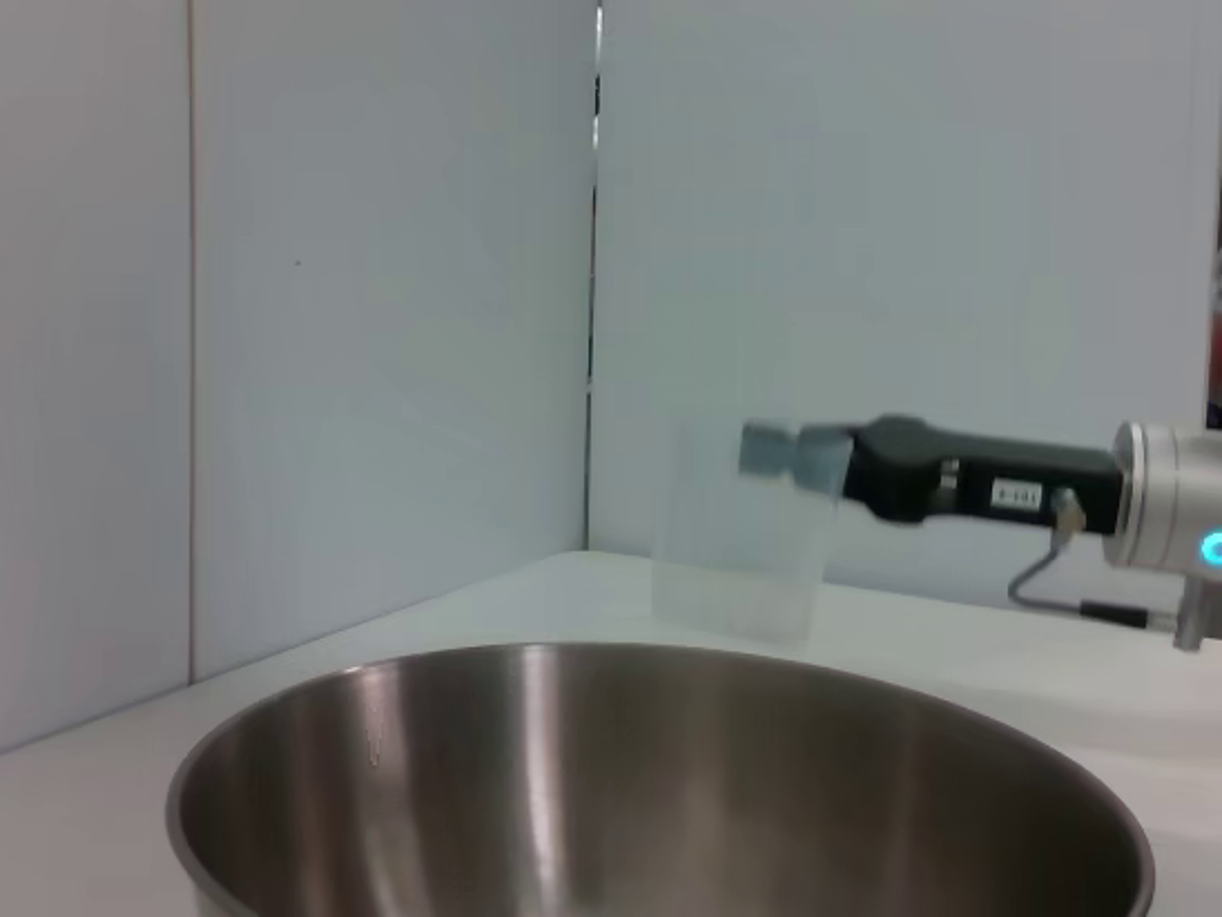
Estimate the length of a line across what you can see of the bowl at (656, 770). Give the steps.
Actual size: about 22.2 cm
Opposite edges: (175, 779), (1098, 779)
Size in pixels = 1098 - 175 = 923 px
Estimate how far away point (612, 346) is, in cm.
97.7
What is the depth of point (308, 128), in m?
0.705
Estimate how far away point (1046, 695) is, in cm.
67.4
